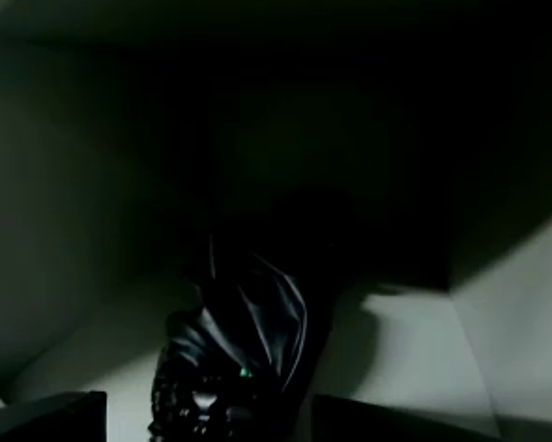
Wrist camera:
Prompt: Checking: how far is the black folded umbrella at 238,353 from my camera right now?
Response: About 10.0cm.

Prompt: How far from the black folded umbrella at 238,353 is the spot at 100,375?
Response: About 9.6cm.

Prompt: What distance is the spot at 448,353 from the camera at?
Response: About 17.3cm.

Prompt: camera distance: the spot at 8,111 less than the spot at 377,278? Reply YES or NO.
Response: YES.

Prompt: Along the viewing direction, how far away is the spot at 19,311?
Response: About 10.3cm.

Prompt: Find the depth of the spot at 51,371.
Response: About 11.6cm.

